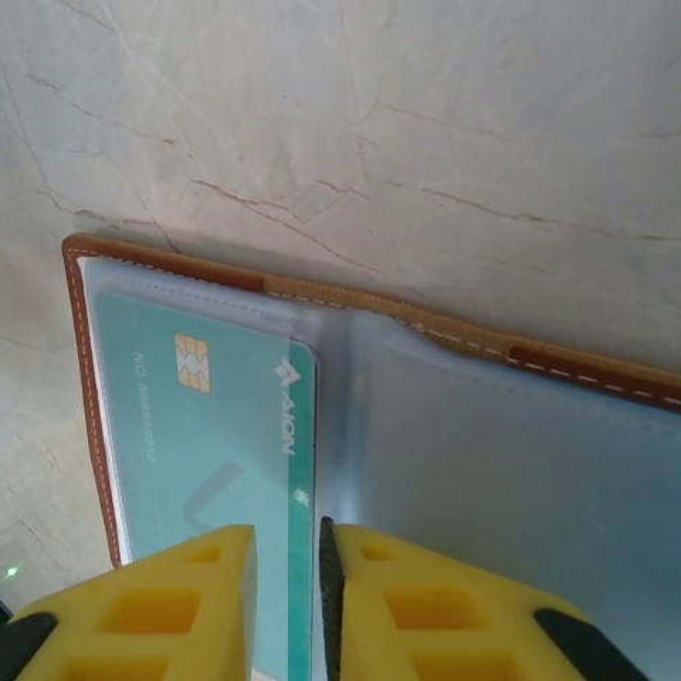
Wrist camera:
Question: Distance from the jaw tips to the teal credit card along the approach axis?
1. 1.5 inches
2. 0.9 inches
3. 2.3 inches
4. 3.7 inches
Answer: 2

Question: Check the wrist cam and decide if the hand goes up or down to aim at the teal credit card.
1. down
2. up
Answer: 2

Question: sideways move needed to align with the teal credit card? Answer in inches.
Answer: left 0.6 inches

